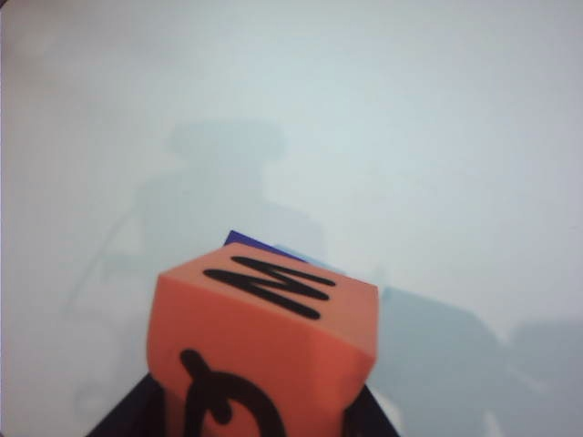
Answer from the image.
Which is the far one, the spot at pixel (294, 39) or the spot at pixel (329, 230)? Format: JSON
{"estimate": "spot at pixel (294, 39)"}
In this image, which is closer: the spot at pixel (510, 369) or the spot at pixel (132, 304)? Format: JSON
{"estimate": "spot at pixel (510, 369)"}
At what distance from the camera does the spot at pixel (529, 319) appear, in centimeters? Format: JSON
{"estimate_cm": 22.9}
